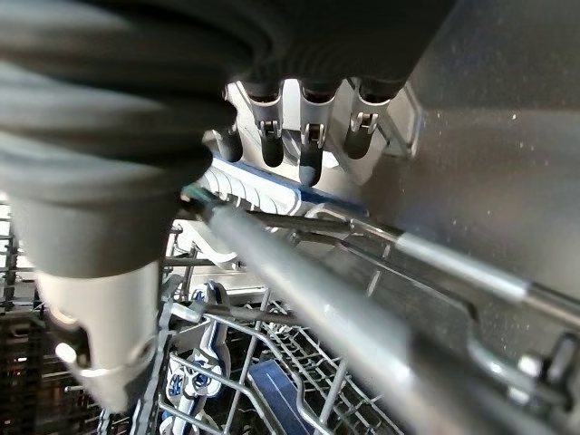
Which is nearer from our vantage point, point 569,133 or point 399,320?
point 399,320

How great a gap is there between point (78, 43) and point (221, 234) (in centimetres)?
5.4

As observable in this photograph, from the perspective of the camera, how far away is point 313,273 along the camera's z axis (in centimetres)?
7.0

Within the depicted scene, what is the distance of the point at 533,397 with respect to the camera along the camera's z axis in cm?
10.4

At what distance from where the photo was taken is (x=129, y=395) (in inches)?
3.81

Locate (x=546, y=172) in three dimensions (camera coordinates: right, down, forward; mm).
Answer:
(164, -36, 172)

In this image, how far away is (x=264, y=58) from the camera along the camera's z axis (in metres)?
0.06

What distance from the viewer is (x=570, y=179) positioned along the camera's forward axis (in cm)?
16.4

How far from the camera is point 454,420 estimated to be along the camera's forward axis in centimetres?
5.0

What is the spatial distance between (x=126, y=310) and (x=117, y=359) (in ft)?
0.07

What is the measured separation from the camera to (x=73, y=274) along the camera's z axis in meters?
0.07

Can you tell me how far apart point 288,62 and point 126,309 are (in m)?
0.07

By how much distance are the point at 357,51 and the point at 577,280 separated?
19.9 cm

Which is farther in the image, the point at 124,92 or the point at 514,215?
the point at 514,215

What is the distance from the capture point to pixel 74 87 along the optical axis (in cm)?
4.4

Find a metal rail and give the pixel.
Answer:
(299, 271)

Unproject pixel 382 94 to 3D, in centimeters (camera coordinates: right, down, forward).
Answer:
(4.2, -5.4, 11.4)

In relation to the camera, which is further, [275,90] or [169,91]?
[275,90]
